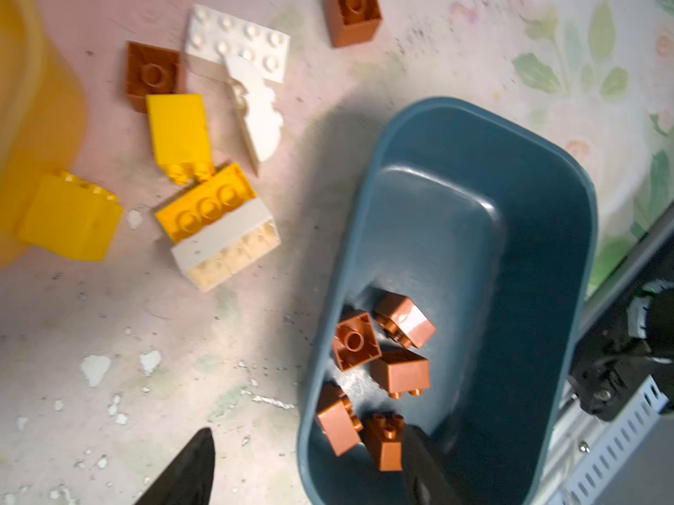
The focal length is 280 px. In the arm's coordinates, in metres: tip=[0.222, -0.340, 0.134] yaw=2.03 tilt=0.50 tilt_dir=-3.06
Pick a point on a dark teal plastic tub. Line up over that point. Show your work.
Dark teal plastic tub: pixel (547, 305)
Where the gripper would land: (272, 344)
Error right in the image ≈ 0.186 m
Error up in the image ≈ 0.029 m
Image right, in the arm's axes = (cos(yaw), sin(yaw)) = (cos(2.03), sin(2.03)) = (-0.443, 0.896)
Image up, in the arm's axes = (-sin(yaw), cos(yaw)) = (-0.896, -0.443)
Move = error right * image right + error up * image up = 0.186 * (-0.443, 0.896) + 0.029 * (-0.896, -0.443) = (-0.108, 0.154) m
New position = tip + move = (0.222, -0.340) + (-0.108, 0.154) = (0.114, -0.186) m
Length of the move = sqrt((-0.108)^2 + 0.154^2) = 0.188 m
Lined up before moving (within 0.02 m)? 0.188 >= 0.02, so no
